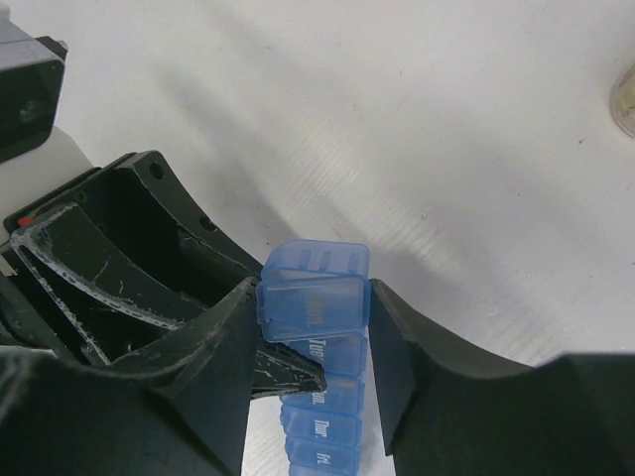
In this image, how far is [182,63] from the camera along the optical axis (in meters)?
0.299

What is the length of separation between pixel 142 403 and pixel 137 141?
0.303 metres

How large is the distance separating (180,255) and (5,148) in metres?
0.073

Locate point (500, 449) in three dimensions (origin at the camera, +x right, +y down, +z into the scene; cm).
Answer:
(2.4, 2.7, 5.0)

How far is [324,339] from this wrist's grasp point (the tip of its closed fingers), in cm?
2.2

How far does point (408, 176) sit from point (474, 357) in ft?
0.580

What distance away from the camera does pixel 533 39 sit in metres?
0.219

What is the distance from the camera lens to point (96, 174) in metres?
0.158

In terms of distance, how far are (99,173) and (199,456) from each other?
0.420 ft

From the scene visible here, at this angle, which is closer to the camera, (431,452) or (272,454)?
(431,452)

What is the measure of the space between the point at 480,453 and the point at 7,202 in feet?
0.534

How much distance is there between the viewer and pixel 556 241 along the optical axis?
21.0 cm

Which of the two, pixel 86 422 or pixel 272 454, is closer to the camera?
pixel 86 422

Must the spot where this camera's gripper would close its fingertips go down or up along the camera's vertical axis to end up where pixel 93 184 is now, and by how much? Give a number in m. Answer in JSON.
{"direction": "up", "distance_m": 0.040}

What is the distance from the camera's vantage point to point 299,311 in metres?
0.140

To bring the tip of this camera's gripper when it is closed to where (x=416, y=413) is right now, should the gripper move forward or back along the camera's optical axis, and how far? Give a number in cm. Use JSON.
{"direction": "back", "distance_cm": 7.1}

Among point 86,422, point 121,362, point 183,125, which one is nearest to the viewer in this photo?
point 86,422

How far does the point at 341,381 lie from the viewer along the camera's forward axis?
0.527 ft

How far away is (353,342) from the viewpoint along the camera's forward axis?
151 mm

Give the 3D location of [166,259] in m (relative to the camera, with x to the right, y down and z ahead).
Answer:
(-0.071, 0.009, 0.178)

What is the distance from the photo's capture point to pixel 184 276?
179 millimetres

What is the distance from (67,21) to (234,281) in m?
0.332

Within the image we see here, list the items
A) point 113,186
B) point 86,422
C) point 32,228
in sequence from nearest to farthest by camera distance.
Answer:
point 86,422
point 32,228
point 113,186

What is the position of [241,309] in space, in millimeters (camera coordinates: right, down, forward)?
(-22, 20, 110)

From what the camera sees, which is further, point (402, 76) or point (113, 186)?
point (402, 76)

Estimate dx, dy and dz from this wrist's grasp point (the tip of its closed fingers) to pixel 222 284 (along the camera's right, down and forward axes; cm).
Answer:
(-4.2, 0.2, 2.6)

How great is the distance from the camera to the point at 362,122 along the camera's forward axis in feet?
0.818
